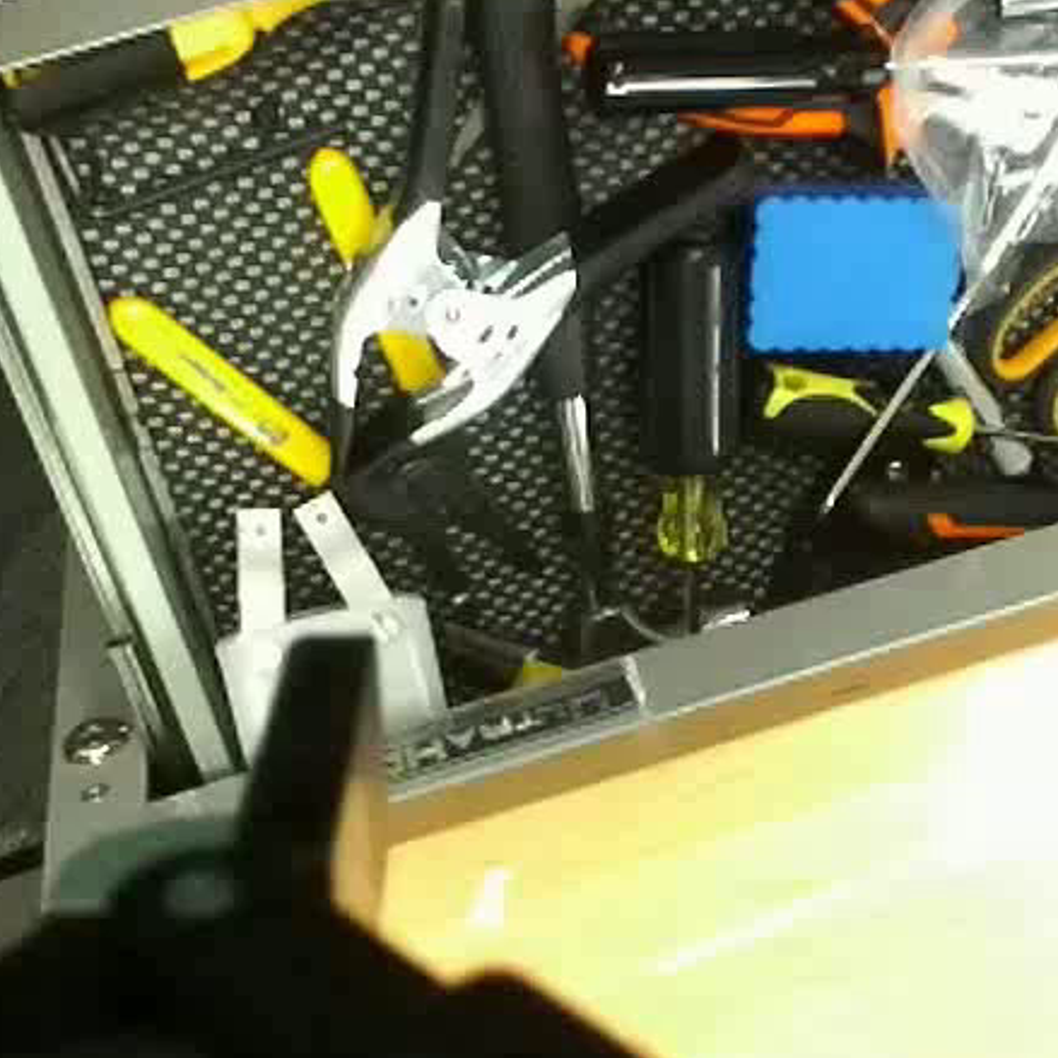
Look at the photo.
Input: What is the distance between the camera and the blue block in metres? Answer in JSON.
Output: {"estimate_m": 0.556}
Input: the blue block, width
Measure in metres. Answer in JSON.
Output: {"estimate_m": 0.068}
